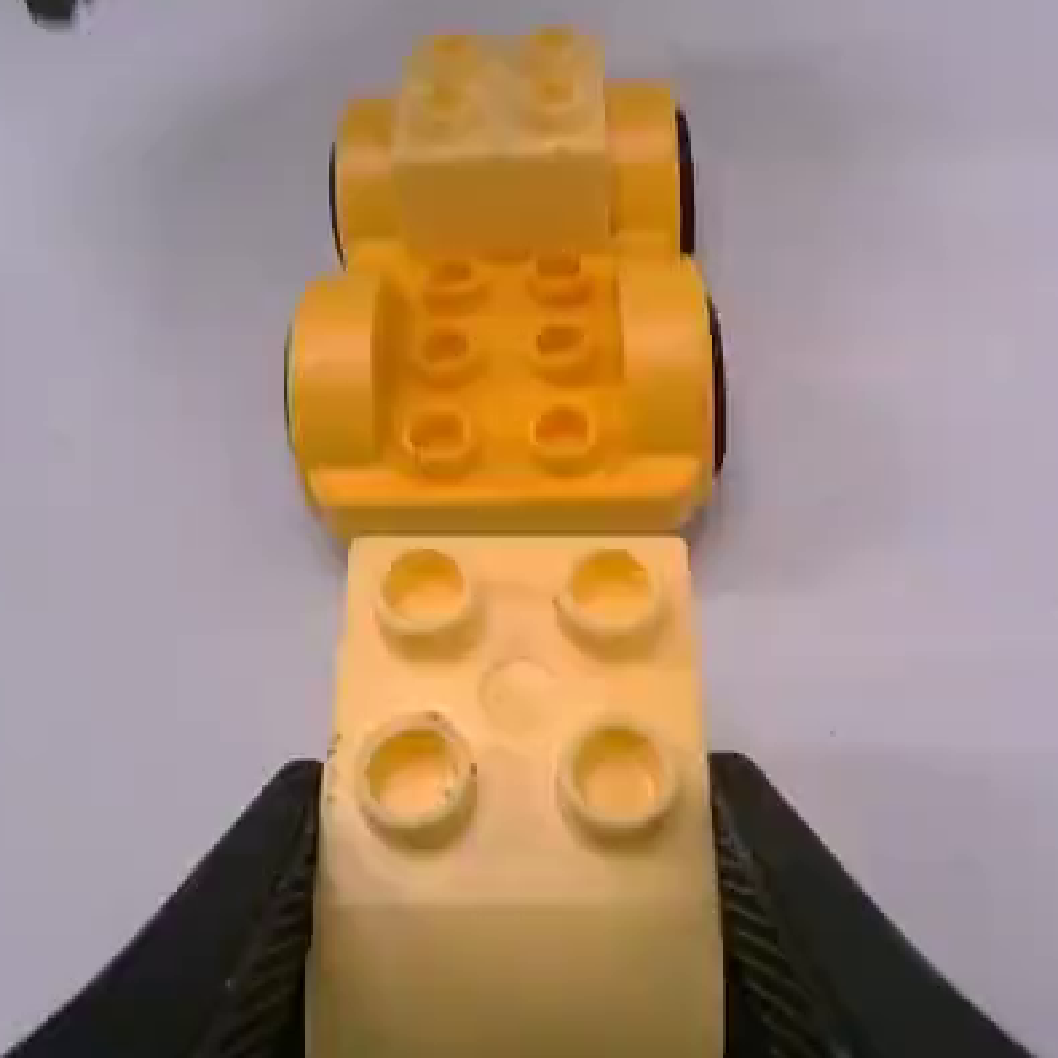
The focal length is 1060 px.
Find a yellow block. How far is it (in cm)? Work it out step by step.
Position in the image: (515, 855)
Endpoints: (322, 800), (708, 800)
Span in the image = 708 − 322 = 386 px
True span ≈ 3.1 cm
Distance = focal length × true span ÷ span in the image = 1060 × 3.1 ÷ 386 = 8.5 cm
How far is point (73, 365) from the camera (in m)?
0.19
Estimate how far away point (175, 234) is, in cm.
21.2
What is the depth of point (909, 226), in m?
0.20
